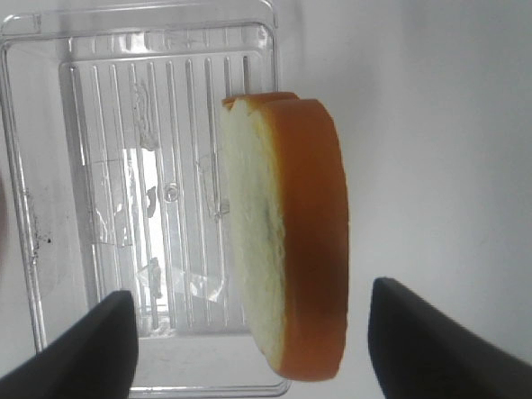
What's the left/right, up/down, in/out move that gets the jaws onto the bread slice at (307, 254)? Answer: Right 0.6 in / up 0.8 in / back 0.0 in.
